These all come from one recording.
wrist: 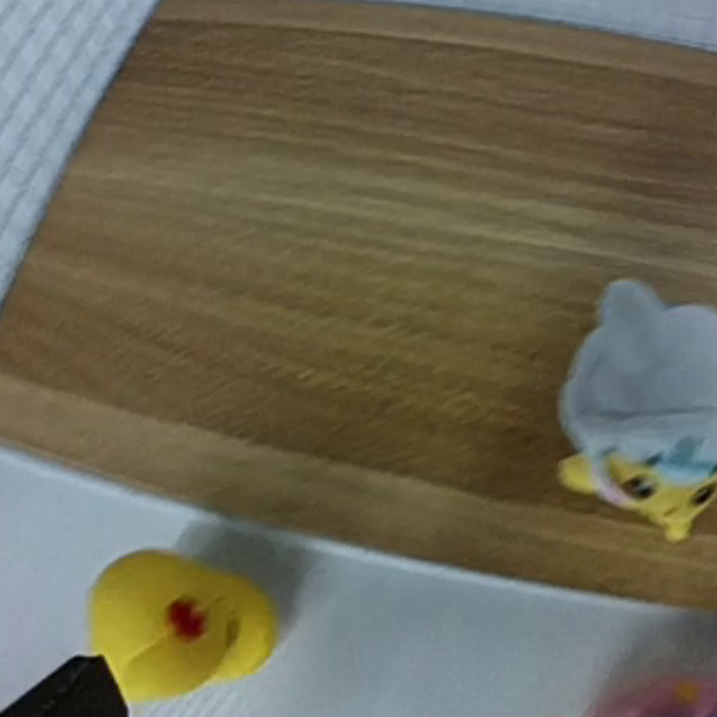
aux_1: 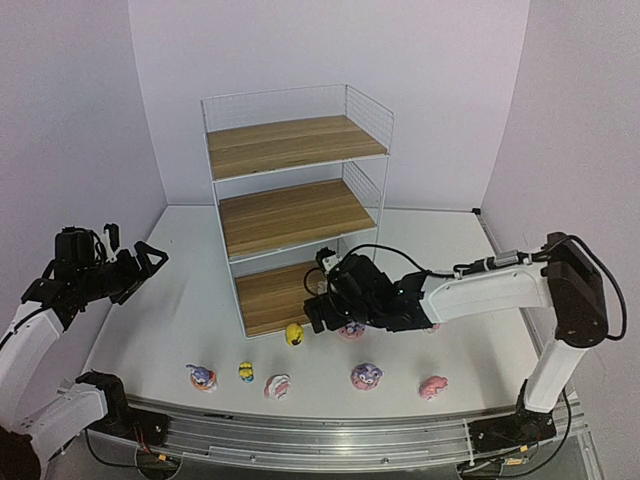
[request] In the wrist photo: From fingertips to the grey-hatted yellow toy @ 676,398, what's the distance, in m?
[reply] 0.073 m.
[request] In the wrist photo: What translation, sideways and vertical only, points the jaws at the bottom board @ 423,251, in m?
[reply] Left by 0.006 m, up by 0.006 m.
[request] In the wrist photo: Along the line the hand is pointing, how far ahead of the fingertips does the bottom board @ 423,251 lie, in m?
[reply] 0.150 m.
